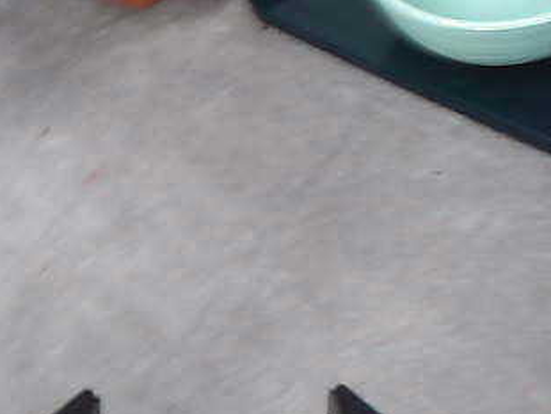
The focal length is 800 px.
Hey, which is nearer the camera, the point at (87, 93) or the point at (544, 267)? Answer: the point at (544, 267)
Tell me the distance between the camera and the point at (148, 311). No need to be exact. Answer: 0.34 meters
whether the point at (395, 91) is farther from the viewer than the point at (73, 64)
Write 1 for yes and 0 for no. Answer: 0
